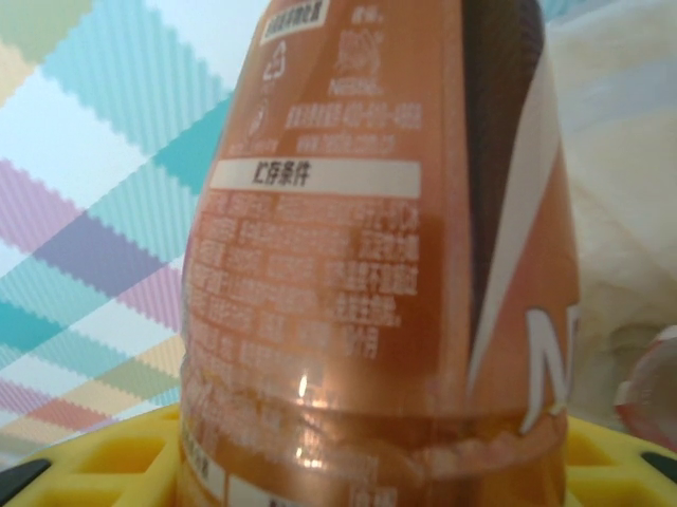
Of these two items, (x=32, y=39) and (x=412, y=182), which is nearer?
(x=412, y=182)

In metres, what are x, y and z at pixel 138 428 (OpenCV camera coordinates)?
(-0.034, 0.030, 0.072)

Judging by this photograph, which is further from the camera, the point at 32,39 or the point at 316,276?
the point at 32,39

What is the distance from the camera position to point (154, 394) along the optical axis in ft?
1.975

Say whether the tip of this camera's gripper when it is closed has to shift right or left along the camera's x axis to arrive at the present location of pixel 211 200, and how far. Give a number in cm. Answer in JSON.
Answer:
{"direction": "left", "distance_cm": 2.2}

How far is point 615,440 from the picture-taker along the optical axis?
0.215ft

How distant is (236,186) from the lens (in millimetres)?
65

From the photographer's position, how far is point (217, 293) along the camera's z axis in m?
0.062

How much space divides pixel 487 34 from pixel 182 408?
75 millimetres

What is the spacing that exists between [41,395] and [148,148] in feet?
1.562

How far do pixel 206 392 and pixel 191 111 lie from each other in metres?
0.277

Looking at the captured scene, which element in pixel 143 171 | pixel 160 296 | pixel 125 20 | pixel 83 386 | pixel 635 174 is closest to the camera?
pixel 635 174

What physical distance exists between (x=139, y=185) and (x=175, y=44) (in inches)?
4.83

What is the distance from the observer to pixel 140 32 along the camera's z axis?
255 mm

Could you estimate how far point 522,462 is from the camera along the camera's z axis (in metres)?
0.054

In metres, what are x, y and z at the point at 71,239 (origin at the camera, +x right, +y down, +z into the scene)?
(-0.239, -0.014, 0.376)

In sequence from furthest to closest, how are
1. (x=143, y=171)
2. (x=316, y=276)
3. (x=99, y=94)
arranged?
(x=143, y=171) → (x=99, y=94) → (x=316, y=276)

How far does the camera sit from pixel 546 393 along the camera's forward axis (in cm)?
5.8

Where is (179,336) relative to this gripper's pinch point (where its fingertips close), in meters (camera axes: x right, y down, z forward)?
(-0.187, 0.063, 0.406)

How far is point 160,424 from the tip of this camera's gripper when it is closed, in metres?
0.038

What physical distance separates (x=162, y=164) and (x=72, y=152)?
0.065 metres

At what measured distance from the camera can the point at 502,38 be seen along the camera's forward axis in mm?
62

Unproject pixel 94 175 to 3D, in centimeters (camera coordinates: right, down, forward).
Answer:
(-19.0, -6.3, 32.8)

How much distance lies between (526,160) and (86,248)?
0.415 meters

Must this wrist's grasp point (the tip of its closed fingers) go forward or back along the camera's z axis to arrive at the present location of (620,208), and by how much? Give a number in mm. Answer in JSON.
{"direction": "forward", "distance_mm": 144}

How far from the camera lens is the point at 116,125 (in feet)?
0.981

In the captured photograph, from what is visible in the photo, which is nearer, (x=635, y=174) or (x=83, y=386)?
(x=635, y=174)
